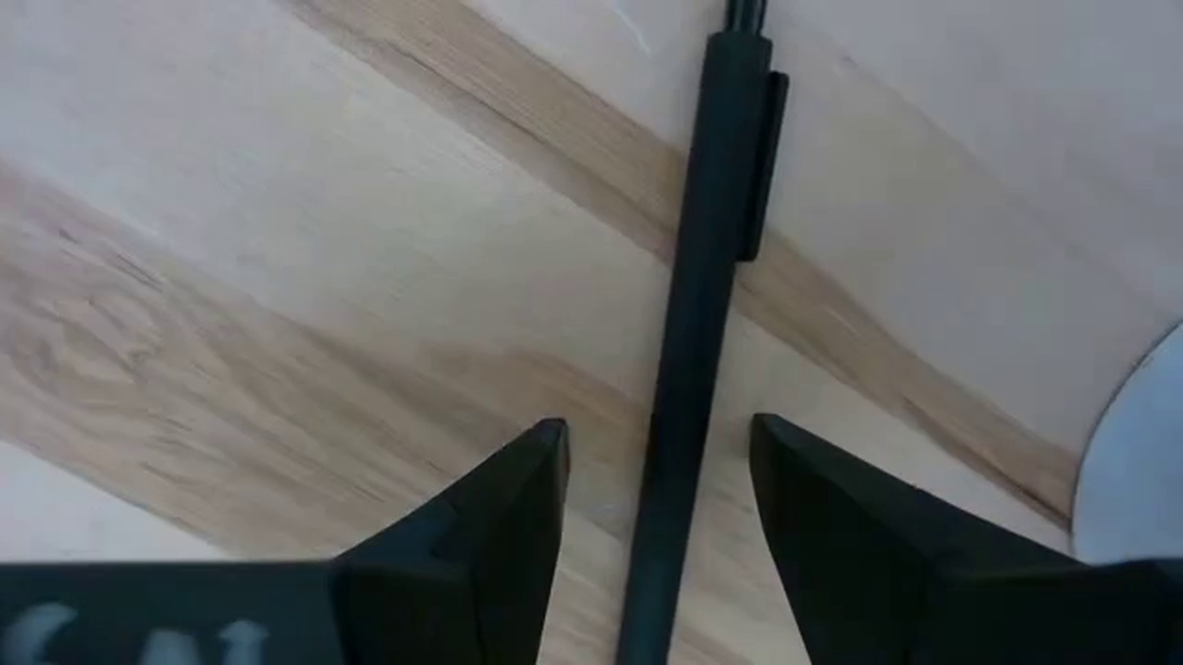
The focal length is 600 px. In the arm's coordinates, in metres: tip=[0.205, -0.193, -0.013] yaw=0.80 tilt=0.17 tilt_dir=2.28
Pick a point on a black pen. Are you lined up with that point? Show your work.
Black pen: pixel (742, 89)
Going straight down, the gripper lands at: (653, 443)
Gap right in the picture ≈ 0.012 m
Gap up in the picture ≈ 0.059 m
Picture right, in the arm's axes = (cos(yaw), sin(yaw)) = (cos(0.80), sin(0.80)) = (0.697, 0.717)
Picture up, in the arm's axes = (-sin(yaw), cos(yaw)) = (-0.717, 0.697)
Move = gap right × picture right + gap up × picture up = 0.012 × (0.697, 0.717) + 0.059 × (-0.717, 0.697) = (-0.034, 0.050) m
Goal = tip + move = (0.205, -0.193) + (-0.034, 0.050) = (0.171, -0.143) m
Length of the move = √((-0.034)² + 0.050²) = 0.060 m
Lined up (within 0.02 m)? 0.060 ≥ 0.02, so no
